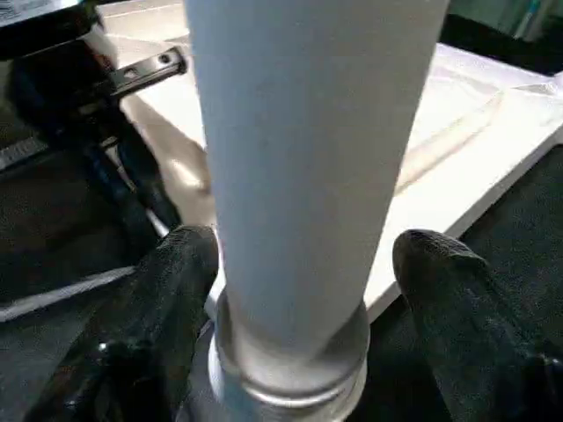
(1) What's the distance from my viewpoint to the surface at (532, 180)?
Options: 24.0 centimeters | 13.9 centimeters
Solution: 24.0 centimeters
(2) What's the distance from my viewpoint to the surface at (497, 219)?
Options: 21.3 centimeters | 11.7 centimeters | 6.4 centimeters | 38.9 centimeters
Solution: 21.3 centimeters
(3) What's the distance from my viewpoint to the surface at (21, 187)?
Options: 23.0 centimeters | 74.0 centimeters | 41.2 centimeters
Solution: 23.0 centimeters
(4) What's the distance from my viewpoint to the surface at (470, 232)?
Options: 34.6 centimeters | 20.6 centimeters
Solution: 20.6 centimeters
